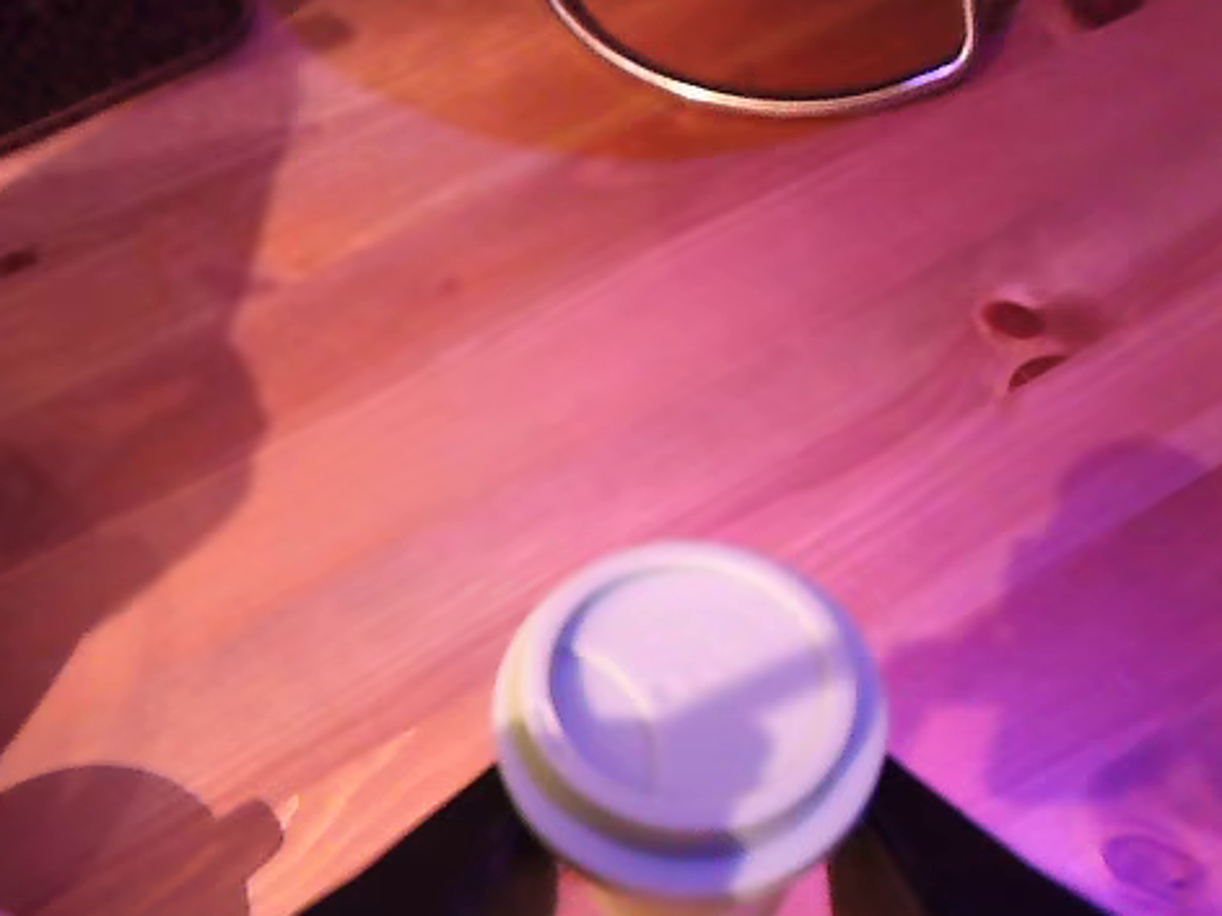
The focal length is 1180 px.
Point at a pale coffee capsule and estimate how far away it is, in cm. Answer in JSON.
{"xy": [691, 727], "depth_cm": 9.4}
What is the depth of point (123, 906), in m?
0.277
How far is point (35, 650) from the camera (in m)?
0.306
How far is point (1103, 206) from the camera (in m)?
0.359
